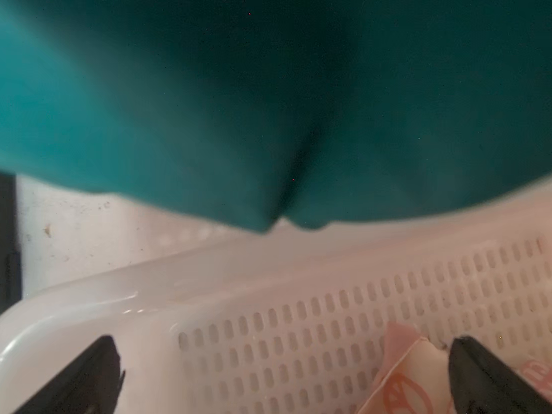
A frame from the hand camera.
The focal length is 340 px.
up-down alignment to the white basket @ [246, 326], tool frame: 0.09 m down
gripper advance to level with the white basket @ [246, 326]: 0.08 m
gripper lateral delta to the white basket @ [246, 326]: 0.02 m to the left
